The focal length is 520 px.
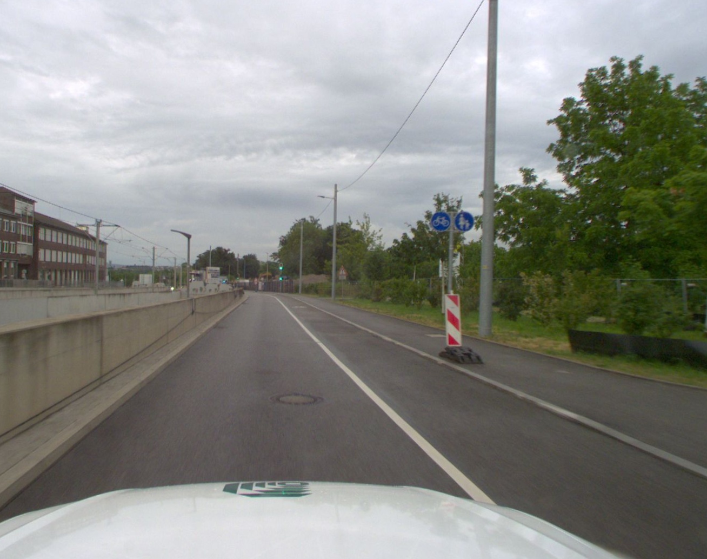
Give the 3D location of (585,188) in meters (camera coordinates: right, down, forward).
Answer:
(14.24, -5.67, 36.75)

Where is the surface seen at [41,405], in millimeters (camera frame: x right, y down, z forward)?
(-3216, 1280, 4903)

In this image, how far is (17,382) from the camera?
14.6ft

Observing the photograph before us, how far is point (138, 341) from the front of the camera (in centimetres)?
897

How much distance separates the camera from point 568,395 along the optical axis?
7.09m

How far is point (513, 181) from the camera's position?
141 ft

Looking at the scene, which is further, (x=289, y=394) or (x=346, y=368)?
(x=346, y=368)

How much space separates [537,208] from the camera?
123 ft

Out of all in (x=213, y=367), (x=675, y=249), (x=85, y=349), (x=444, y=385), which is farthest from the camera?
(x=675, y=249)

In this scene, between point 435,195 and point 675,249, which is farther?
point 675,249

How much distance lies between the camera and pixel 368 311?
84.9ft

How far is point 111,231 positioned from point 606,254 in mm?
40241

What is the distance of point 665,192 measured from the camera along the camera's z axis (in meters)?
18.4

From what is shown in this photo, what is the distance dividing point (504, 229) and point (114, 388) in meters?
37.0

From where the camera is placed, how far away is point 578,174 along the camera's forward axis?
4059 cm

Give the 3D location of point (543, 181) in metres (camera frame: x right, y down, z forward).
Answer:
(13.46, -7.09, 41.96)

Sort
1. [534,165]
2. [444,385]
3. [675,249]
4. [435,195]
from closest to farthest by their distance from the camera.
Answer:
[444,385] → [435,195] → [675,249] → [534,165]

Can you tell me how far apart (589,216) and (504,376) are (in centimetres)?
3298

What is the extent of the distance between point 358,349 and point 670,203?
12354 millimetres

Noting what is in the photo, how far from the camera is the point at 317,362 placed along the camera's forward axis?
9690 millimetres

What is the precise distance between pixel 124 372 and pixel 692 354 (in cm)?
927

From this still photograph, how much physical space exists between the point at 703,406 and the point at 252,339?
950 cm

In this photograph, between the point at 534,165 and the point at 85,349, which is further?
the point at 534,165
